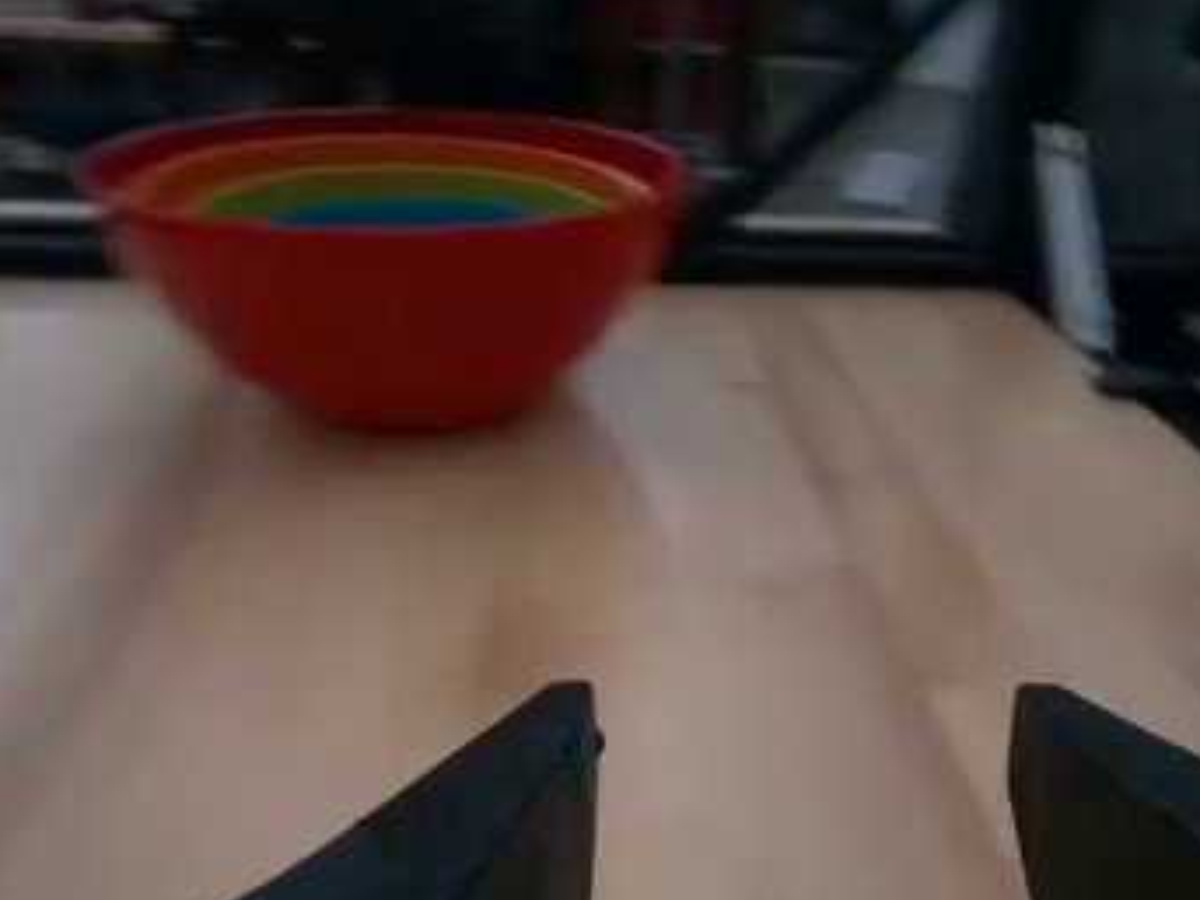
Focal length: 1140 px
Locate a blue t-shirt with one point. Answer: Can't see any blue t-shirt
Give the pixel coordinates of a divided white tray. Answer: Not visible
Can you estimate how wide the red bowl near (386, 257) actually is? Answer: 21.5 centimetres
